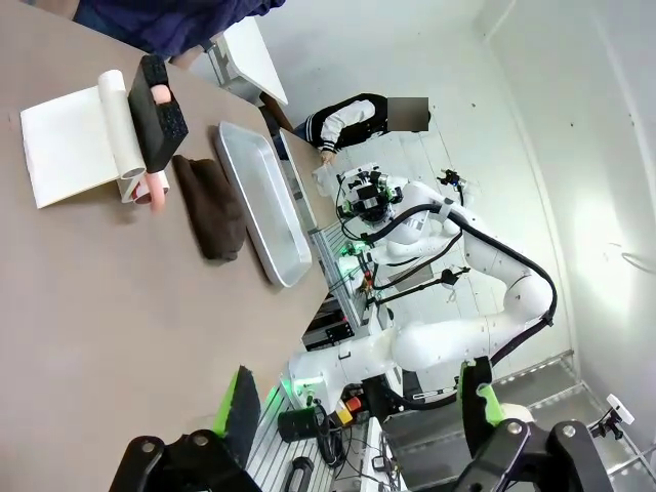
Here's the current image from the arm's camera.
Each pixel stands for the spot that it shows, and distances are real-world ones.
I want to know how far the spot at <345, 292> is from the spot at <423, 59>. Reply in plain English. About 268 centimetres.
How far is the spot at <350, 259> from me, looking through this camera? Reply in plain English. 222 centimetres.
Distance of the spot at <292, 324> relative to the spot at <350, 259>? Reply in plain English. Somewhere around 147 centimetres.
Order the spot at <545, 457> and the spot at <503, 171> by distance to the camera: which is closest? Reply in plain English. The spot at <545, 457> is nearer.
Which of the two, the spot at <423, 59> or the spot at <345, 292>, is further from the camera? Reply in plain English. The spot at <423, 59> is farther.
